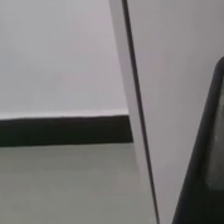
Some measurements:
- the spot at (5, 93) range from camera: 0.816 m
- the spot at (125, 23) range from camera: 0.316 m
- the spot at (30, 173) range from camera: 0.856 m
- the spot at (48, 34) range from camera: 0.711 m
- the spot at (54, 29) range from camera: 0.701 m
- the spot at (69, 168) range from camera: 0.846 m
